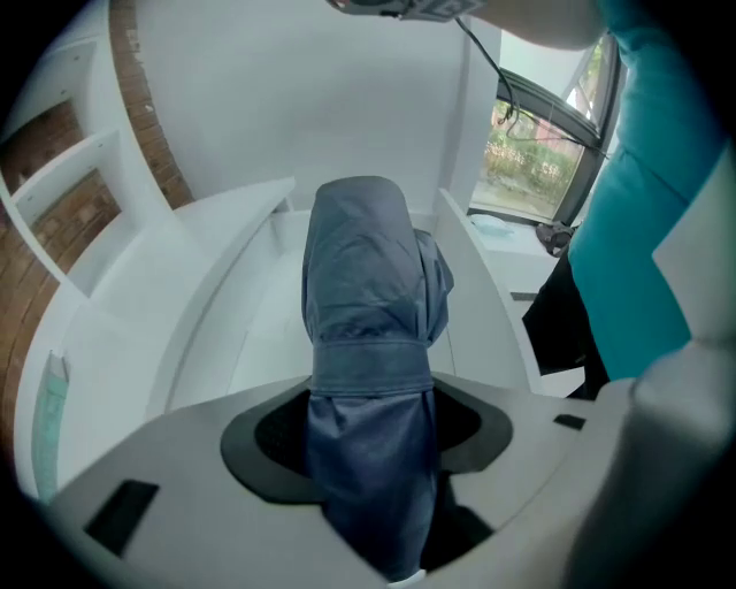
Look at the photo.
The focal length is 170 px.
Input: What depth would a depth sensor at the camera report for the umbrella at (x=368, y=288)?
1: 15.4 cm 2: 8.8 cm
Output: 2
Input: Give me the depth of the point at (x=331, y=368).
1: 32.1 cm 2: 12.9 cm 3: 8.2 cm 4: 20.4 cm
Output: 3
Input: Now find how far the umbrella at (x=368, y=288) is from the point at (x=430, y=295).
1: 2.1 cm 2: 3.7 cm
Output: 2
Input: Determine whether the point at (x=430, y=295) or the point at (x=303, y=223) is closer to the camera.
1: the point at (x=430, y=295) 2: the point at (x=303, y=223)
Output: 1
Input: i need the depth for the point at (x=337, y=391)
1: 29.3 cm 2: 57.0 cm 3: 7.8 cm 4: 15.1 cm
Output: 3
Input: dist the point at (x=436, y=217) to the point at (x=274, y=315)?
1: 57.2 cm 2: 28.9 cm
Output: 2
